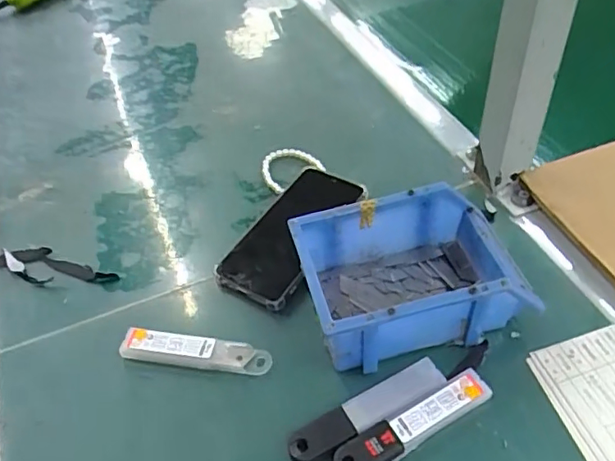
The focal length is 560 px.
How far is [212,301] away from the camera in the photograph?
51.7cm

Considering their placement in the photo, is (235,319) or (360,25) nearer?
(235,319)

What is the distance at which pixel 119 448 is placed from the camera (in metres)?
0.447

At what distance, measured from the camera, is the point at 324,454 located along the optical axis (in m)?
0.400

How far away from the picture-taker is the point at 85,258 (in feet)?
1.821

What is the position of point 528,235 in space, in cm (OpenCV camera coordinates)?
(21.3, 0.4, 54.2)

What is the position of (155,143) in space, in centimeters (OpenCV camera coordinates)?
(-18.1, -10.3, 66.9)

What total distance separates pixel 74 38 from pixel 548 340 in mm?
763

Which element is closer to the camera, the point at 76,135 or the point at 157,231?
the point at 157,231

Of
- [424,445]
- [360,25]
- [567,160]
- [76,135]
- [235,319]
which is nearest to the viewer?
[424,445]

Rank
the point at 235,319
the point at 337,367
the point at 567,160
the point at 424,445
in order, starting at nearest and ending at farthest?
the point at 424,445 → the point at 337,367 → the point at 235,319 → the point at 567,160

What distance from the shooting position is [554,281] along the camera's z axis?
493 millimetres

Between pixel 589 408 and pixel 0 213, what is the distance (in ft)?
1.960

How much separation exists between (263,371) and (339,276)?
0.353ft

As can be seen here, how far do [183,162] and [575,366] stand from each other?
0.447m

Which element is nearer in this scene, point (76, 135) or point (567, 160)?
point (567, 160)

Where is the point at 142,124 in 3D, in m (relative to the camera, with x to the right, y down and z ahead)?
(-0.205, -0.132, 0.699)

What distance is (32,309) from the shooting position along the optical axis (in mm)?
522

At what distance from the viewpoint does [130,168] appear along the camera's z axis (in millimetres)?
641

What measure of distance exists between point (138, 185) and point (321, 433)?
0.352 metres

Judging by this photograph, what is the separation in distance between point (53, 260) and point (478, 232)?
15.97 inches

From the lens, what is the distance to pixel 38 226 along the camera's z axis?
0.595 metres

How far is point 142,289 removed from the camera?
527 mm
